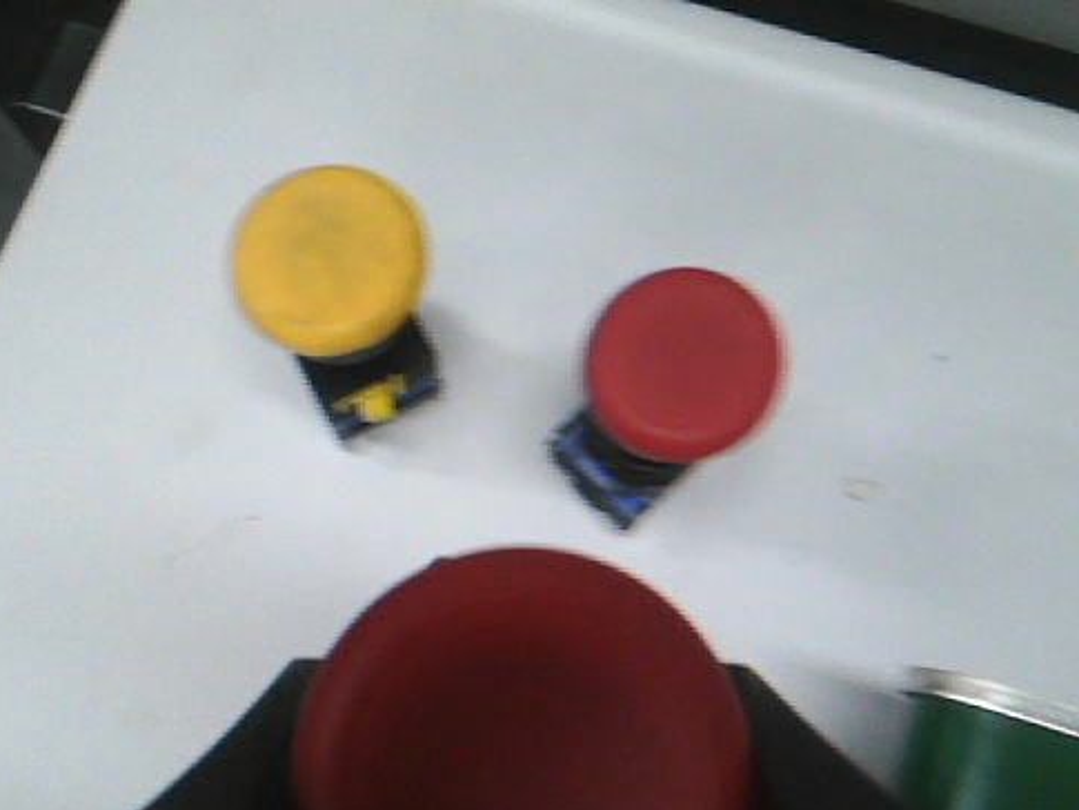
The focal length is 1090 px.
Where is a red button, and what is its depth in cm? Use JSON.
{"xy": [523, 739], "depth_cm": 9.4}
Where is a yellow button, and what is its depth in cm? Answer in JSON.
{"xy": [330, 239], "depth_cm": 20.8}
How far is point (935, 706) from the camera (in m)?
0.200
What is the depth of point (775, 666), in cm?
26.4
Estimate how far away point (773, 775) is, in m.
0.095
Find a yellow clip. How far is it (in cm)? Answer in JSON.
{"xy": [374, 401], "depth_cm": 24.2}
